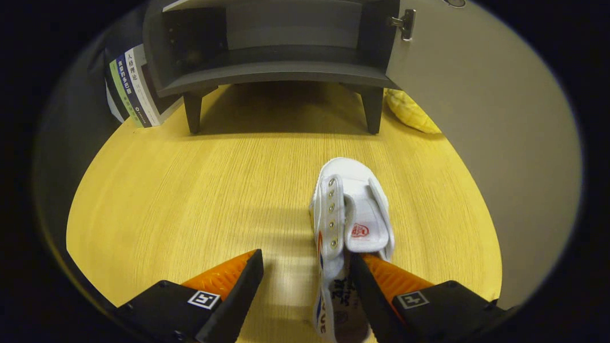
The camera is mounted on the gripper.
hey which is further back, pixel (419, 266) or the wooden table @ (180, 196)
wooden table @ (180, 196)
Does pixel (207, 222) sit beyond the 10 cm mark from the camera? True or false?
true
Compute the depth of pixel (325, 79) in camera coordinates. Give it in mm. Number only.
239
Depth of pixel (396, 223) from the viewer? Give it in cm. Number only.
21.6
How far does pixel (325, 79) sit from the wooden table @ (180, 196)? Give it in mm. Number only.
291
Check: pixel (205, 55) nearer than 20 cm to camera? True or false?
false
